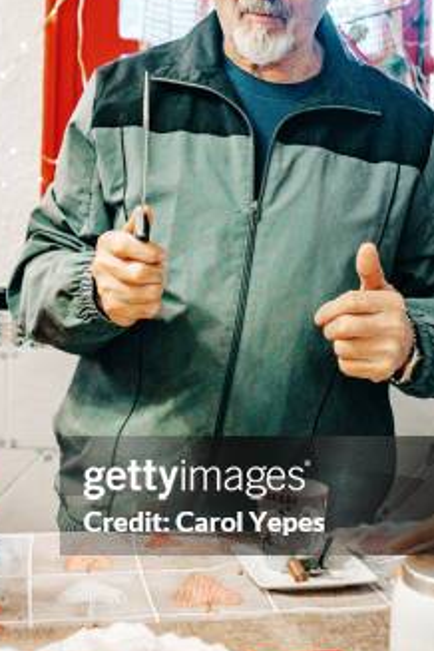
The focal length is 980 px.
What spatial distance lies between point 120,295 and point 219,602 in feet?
1.27

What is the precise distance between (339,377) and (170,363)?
24 centimetres

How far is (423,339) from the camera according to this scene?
48.5 inches

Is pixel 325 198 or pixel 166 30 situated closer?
pixel 325 198

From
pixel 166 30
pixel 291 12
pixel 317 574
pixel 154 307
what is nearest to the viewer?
pixel 317 574

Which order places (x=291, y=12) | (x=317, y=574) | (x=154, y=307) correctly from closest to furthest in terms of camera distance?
(x=317, y=574) → (x=154, y=307) → (x=291, y=12)

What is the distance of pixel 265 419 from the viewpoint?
1379 millimetres

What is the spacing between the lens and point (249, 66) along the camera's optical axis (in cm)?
140

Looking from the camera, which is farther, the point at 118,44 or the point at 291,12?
the point at 118,44

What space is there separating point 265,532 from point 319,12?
78 centimetres

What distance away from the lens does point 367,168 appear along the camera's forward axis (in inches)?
54.6

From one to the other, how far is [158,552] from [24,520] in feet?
3.32

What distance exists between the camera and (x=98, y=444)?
1.36 meters

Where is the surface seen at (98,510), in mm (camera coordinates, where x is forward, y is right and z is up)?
(1418, -171, -267)

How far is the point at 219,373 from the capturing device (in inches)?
53.7

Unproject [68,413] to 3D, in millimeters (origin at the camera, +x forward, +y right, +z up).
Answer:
(1365, -207, -122)

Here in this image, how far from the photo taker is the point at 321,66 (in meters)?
1.42

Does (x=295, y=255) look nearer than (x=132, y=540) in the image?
No

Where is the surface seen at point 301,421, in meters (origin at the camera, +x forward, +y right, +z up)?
(1.39, 0.12, -0.13)

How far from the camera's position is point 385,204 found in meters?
1.38

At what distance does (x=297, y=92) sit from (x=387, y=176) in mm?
174

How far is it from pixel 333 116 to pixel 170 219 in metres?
0.27

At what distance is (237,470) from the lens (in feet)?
4.42
